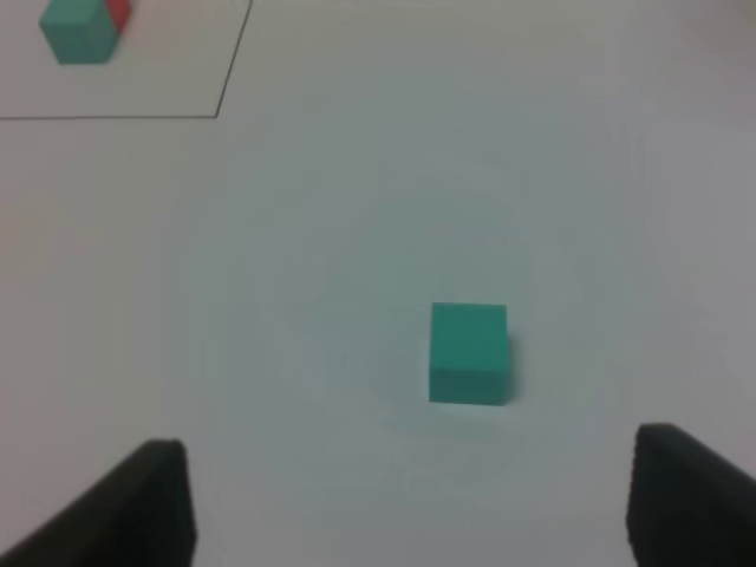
### At what distance from the camera does the teal-green cube at column 468, row 333 appear (millimetres)?
Around 376mm

### Can the hand, opened 19mm, get around the teal-green cube at column 468, row 333?
No

